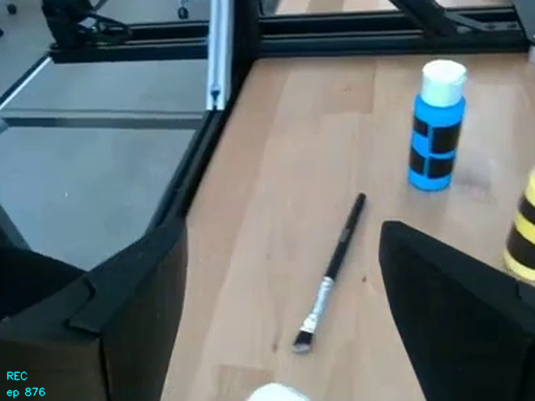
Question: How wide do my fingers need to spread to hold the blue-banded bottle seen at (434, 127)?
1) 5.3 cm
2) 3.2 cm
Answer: 2

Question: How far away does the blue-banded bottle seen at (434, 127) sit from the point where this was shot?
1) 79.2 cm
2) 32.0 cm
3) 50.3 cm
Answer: 2

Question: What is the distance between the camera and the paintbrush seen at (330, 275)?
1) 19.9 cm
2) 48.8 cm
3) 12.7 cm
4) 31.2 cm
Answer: 4

